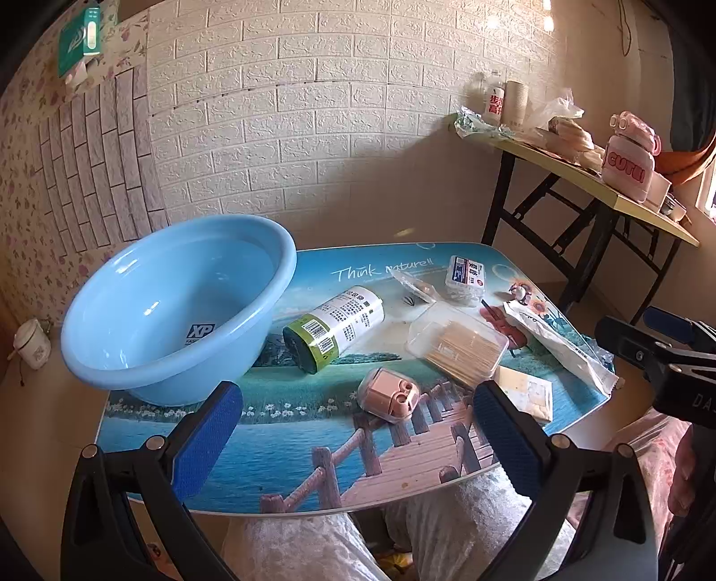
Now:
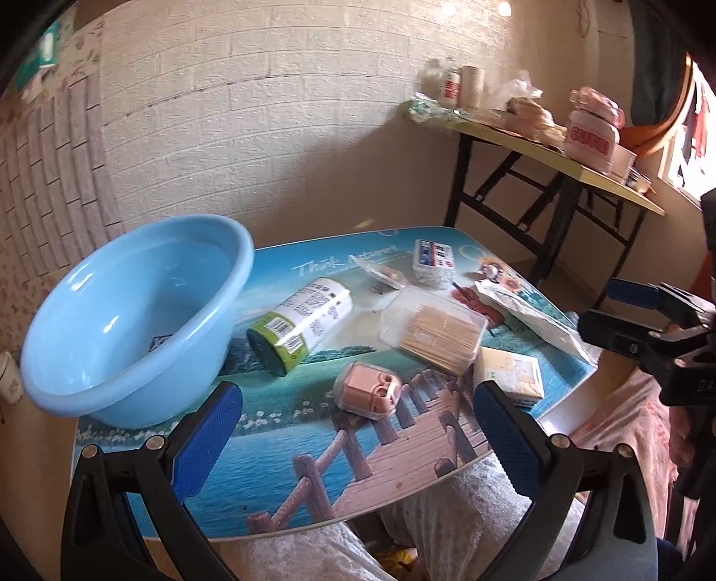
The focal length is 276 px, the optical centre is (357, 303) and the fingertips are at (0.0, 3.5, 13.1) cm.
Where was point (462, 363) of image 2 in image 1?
[479, 379]
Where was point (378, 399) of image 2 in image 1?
[397, 404]
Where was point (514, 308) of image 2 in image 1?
[538, 332]
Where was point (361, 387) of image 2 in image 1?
[383, 391]
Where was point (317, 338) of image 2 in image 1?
[348, 342]
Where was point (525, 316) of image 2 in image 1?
[547, 340]
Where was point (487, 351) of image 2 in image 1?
[504, 371]
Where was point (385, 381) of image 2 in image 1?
[405, 388]
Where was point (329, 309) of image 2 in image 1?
[361, 317]
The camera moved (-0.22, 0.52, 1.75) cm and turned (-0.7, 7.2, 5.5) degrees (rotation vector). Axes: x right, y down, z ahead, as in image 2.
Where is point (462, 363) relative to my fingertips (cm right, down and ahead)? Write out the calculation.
Match in image 1: (479, 379)
Lens distortion: too large to triangulate
Depth by eye ≈ 22.4 cm
Right of the camera ≈ 9.2 cm
Down from the camera ≈ 5.2 cm
From the fingertips = (right, down, depth) − fingertips = (9.2, 5.2, 22.4) − (0.0, 3.5, 13.1) = (9.2, 1.7, 9.3) cm
Between the fingers? no
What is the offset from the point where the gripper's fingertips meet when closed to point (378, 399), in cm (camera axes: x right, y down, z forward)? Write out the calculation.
Match in image 1: (397, 404)
Lens distortion: small
Without the rotation = (397, 404) rotated by (0.7, -7.2, -5.5) degrees = (371, 396)
Disparity in x = 371 − 378 = -7 px, too small to triangulate
Depth by eye ≈ 18.0 cm
Right of the camera ≈ 1.4 cm
Down from the camera ≈ 6.6 cm
From the fingertips = (right, down, depth) − fingertips = (1.4, 6.6, 18.0) − (0.0, 3.5, 13.1) = (1.4, 3.1, 4.9) cm
Between the fingers? no
